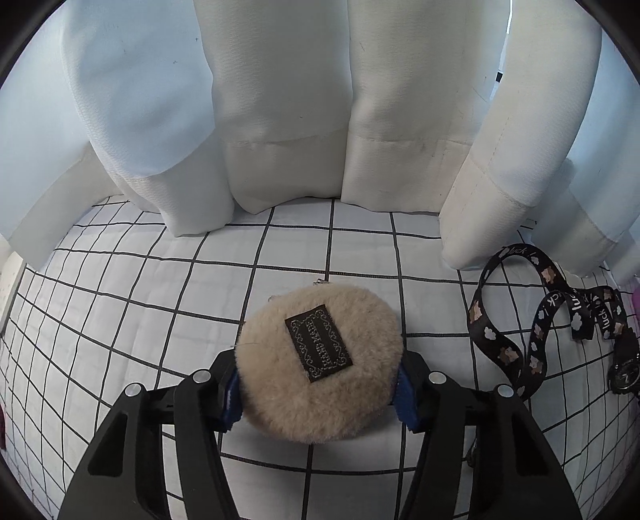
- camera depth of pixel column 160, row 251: 164 millimetres
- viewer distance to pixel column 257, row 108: 114 millimetres
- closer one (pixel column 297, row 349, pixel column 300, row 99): pixel column 297, row 349
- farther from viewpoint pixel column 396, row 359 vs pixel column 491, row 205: pixel column 491, row 205
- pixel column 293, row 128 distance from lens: 130 millimetres
